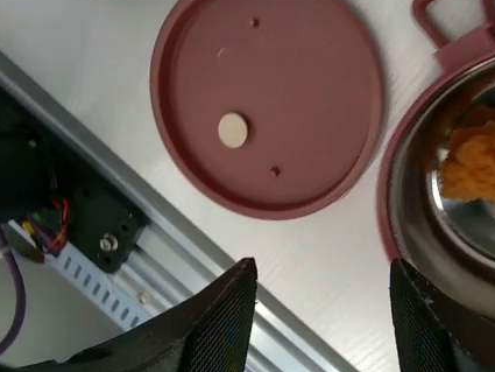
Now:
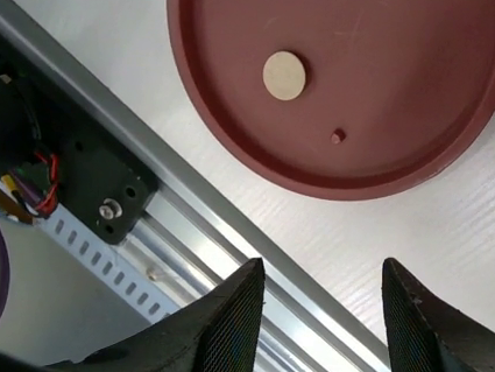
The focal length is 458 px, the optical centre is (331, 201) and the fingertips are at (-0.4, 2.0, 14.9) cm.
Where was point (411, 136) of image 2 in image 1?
[324, 169]
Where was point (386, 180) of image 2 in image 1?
[310, 202]
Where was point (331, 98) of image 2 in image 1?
[267, 145]
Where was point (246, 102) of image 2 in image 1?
[207, 150]
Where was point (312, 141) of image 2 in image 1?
[256, 177]
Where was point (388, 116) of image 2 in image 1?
[307, 155]
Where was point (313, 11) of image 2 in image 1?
[250, 85]
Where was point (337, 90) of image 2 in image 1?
[270, 139]
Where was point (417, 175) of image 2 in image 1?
[329, 196]
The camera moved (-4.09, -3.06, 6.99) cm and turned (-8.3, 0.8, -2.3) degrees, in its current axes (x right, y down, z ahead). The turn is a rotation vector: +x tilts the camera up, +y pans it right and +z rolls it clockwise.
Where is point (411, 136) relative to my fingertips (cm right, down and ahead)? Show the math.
Same point in image 1: (324, 169)
Lens distortion: small
Corrected for the turn = (324, 169) rotated by (8.3, -0.8, 2.3) degrees = (320, 101)
Parallax in x = 320 - 411 = -91 px
Pixels from centre = 320 - 331 = -11 px
Depth = (focal length × move right - pixels from centre × move ahead) / parallax = (458 × (-4.09) - (-11) × 6.99) / (-91) = (-1873.22 - (-76.89)) / (-91) = -1796.33 / (-91) = 19.7 cm
Right of the camera = (x - centre x) × depth / focal length = (411 - 331) × 19.7 / 458 = 3.4 cm
Down from the camera = (y - centre y) × depth / focal length = (136 - 201) × 19.7 / 458 = -2.8 cm
Offset = (right, down, depth) - fingertips = (3.4, -2.8, 19.7) - (-0.4, 2.0, 14.9) = (3.8, -4.8, 4.8) cm
Between the fingers? no
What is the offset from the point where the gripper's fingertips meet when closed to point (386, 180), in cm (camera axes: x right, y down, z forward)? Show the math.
Same point in image 1: (310, 202)
Lens distortion: small
Corrected for the turn = (310, 202) rotated by (8.3, -0.8, 2.3) degrees = (305, 134)
Parallax in x = 305 - 386 = -81 px
Pixels from centre = 305 - 331 = -26 px
Depth = (focal length × move right - pixels from centre × move ahead) / parallax = (458 × (-4.09) - (-26) × 6.99) / (-81) = (-1873.22 - (-181.74)) / (-81) = -1691.48 / (-81) = 20.9 cm
Right of the camera = (x - centre x) × depth / focal length = (386 - 331) × 20.9 / 458 = 2.5 cm
Down from the camera = (y - centre y) × depth / focal length = (180 - 201) × 20.9 / 458 = -1.0 cm
Offset = (right, down, depth) - fingertips = (2.5, -1.0, 20.9) - (-0.4, 2.0, 14.9) = (2.9, -3.0, 6.0) cm
Between the fingers? no
